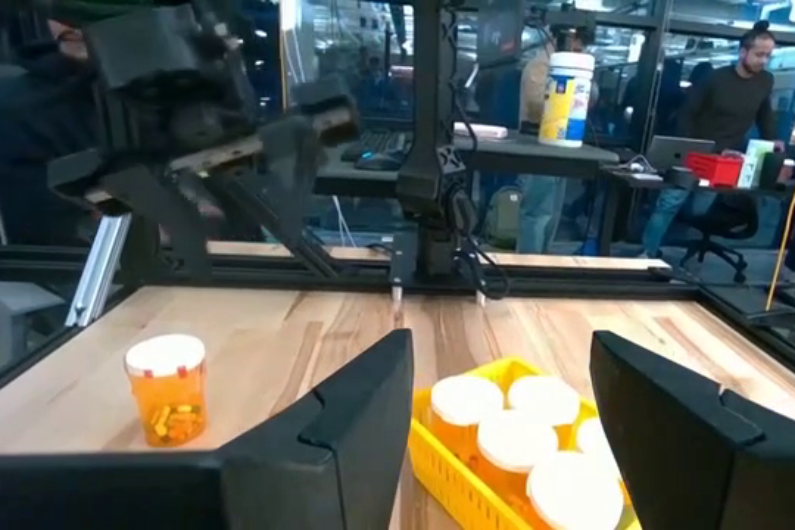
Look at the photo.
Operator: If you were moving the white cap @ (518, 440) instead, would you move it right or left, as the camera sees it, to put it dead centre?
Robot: left
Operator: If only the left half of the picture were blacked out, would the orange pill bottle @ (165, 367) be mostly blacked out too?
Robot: yes
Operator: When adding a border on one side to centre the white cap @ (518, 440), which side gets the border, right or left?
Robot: right
